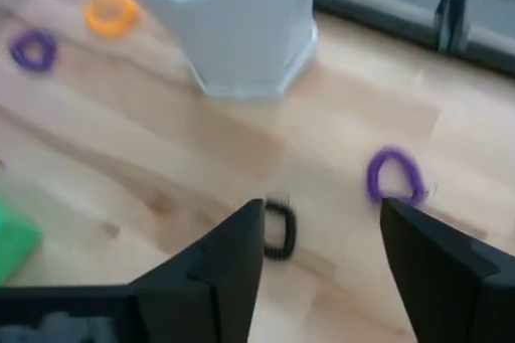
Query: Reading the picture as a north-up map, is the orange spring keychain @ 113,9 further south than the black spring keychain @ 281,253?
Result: no
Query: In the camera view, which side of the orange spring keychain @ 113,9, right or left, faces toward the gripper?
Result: right
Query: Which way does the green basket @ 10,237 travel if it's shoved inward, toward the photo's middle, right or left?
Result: right
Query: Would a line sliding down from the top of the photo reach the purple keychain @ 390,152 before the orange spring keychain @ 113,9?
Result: no
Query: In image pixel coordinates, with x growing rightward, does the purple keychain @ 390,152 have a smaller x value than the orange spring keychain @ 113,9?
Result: no
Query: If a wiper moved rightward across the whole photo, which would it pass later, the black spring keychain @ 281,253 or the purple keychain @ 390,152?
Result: the purple keychain
